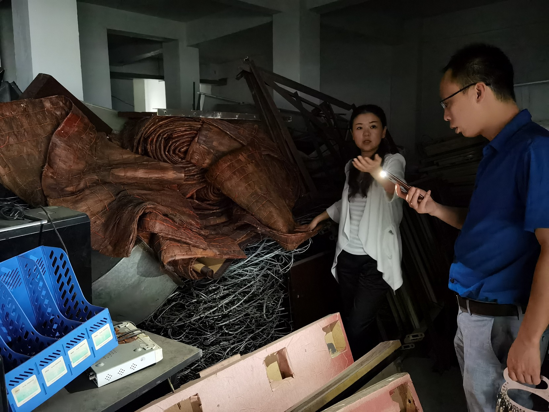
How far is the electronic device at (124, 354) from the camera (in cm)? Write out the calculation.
Endpoints: (89, 378), (160, 347)
Real span ~ 25.1 cm
Span in pixels = sqrt((160 - 89)**2 + (378 - 347)**2) = 77 px
Focal length ~ 430 px
Distance = focal length * real span / span in pixels = 430 * 25.1 / 77 = 140.2 cm
